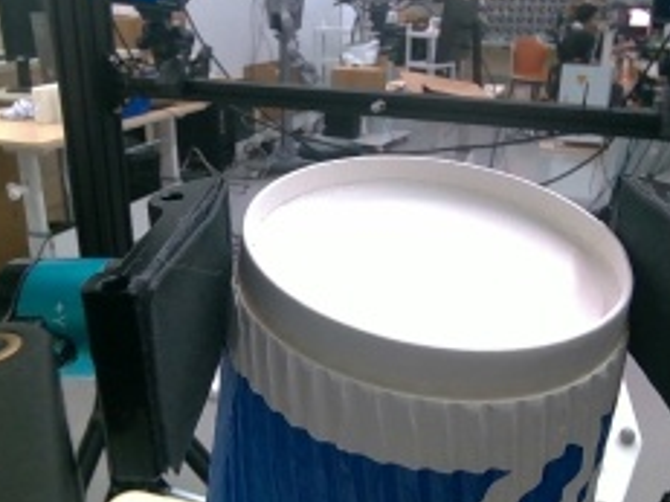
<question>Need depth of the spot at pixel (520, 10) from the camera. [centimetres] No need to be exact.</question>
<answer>It's 497 centimetres away.</answer>
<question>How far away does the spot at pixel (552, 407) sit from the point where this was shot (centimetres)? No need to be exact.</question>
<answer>It's 8 centimetres away.</answer>
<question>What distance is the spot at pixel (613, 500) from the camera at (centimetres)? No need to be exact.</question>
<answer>Around 21 centimetres.</answer>
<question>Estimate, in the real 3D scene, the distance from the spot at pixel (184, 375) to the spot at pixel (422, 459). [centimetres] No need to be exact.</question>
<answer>Best guess: 3 centimetres.</answer>
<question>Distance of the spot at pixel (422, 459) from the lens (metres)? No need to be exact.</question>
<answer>Close to 0.08 metres.</answer>
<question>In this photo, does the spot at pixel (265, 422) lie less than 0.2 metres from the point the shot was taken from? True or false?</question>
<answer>True</answer>
